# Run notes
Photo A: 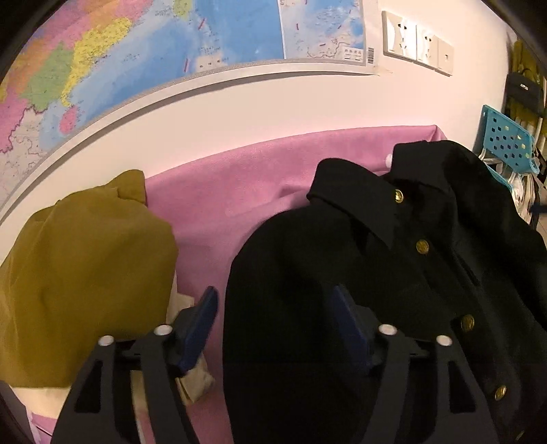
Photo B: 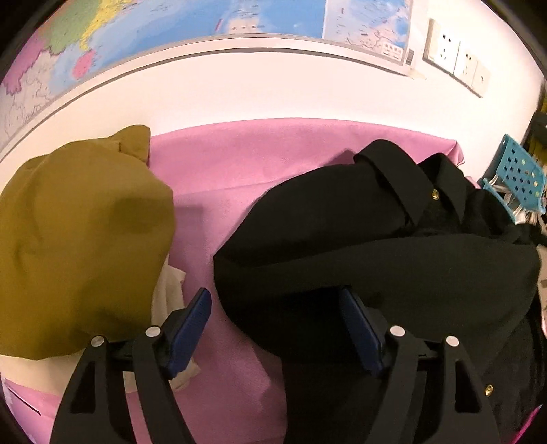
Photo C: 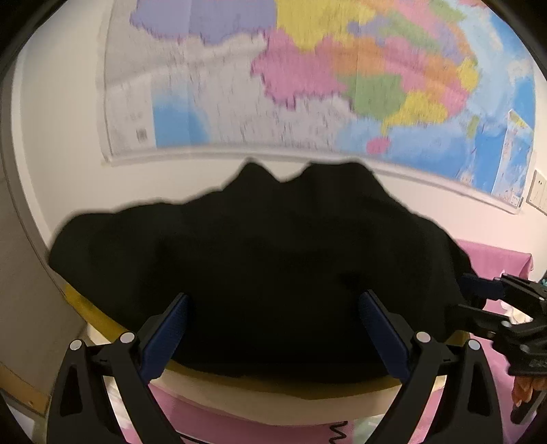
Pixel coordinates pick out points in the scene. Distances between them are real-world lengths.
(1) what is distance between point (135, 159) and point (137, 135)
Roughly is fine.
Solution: 4 cm or so.
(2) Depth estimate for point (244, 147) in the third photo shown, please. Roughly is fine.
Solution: 27 cm or so.
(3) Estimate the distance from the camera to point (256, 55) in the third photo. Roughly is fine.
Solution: Somewhere near 20 cm.
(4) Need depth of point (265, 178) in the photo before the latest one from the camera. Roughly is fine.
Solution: Depth: 25 cm.
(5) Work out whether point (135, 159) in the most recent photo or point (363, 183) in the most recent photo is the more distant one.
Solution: The more distant is point (135, 159) in the most recent photo.
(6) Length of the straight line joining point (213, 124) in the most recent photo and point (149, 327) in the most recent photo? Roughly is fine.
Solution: I get 27 cm.
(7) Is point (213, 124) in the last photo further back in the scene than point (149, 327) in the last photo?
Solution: yes
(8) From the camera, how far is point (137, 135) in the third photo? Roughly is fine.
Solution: I'd estimate 27 cm.
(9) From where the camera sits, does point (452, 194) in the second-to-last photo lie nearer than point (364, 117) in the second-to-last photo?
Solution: yes
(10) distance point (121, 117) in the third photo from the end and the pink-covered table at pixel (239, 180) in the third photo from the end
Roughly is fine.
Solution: About 16 cm, straight-line.
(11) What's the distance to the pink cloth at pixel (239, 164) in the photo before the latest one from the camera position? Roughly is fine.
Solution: It's roughly 23 cm from the lens.
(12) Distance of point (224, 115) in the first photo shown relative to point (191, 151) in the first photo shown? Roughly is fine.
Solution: Around 6 cm.
